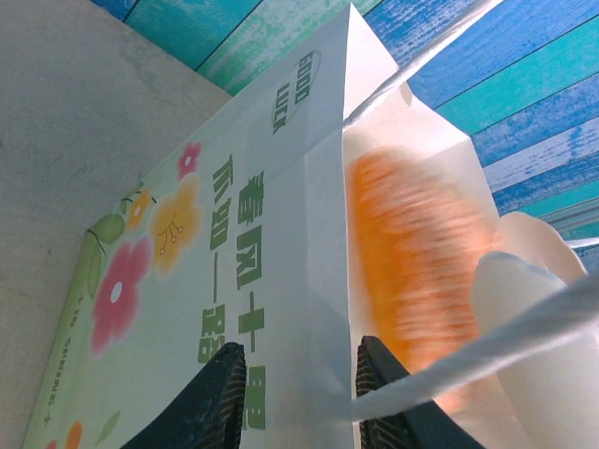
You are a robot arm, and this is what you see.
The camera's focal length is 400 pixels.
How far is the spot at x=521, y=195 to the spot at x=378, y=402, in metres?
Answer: ~0.82 metres.
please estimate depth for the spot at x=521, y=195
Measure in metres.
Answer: ~0.78 metres.
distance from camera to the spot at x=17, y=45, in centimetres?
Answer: ~32 centimetres.
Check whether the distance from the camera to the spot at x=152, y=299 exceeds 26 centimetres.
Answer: No.
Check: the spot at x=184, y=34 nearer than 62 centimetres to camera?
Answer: Yes.
